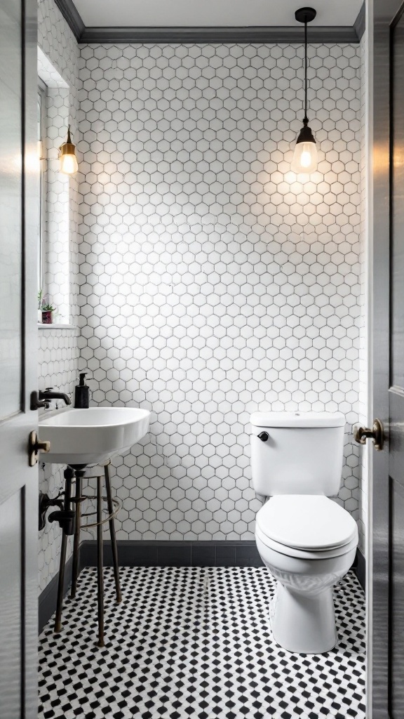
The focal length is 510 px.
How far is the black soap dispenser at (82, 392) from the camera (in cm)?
227.3
